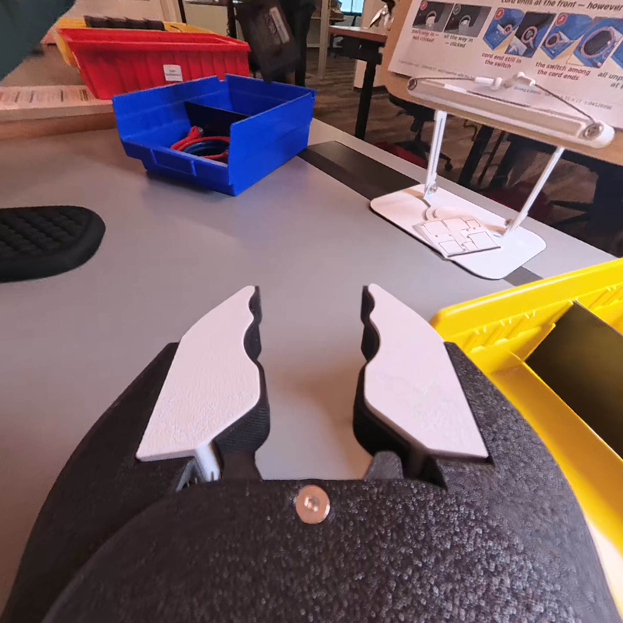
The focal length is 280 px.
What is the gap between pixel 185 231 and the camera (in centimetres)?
37.1

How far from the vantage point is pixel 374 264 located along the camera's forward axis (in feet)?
1.154

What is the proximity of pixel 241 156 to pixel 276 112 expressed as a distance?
103 millimetres

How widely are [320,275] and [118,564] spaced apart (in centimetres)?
30.2

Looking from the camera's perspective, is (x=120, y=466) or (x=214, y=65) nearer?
(x=120, y=466)

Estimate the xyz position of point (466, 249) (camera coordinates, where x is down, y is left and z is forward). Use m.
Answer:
(-0.085, -0.208, 0.376)

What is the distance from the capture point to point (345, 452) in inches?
8.08

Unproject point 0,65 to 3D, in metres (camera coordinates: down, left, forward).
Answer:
(-0.263, 0.330, 0.297)

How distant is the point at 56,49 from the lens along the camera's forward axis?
1062 mm

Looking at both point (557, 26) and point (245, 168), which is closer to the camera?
point (557, 26)

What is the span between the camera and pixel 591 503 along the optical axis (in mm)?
192

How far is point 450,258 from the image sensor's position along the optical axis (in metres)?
0.363

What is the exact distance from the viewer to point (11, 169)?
1.489 feet

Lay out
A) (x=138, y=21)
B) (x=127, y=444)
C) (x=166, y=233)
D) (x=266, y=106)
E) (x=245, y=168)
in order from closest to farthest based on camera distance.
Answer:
(x=127, y=444)
(x=166, y=233)
(x=245, y=168)
(x=266, y=106)
(x=138, y=21)

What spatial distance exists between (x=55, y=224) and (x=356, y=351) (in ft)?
1.228

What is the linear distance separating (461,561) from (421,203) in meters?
0.497

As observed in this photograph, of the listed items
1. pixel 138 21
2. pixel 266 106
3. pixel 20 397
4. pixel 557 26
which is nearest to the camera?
pixel 20 397

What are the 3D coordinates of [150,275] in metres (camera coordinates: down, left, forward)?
(-0.041, 0.177, 0.313)

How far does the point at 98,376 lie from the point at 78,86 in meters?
0.910

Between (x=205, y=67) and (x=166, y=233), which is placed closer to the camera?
(x=166, y=233)

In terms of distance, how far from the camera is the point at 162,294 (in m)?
0.295

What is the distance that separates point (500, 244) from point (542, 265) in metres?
0.057

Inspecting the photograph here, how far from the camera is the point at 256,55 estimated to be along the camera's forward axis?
36.0cm
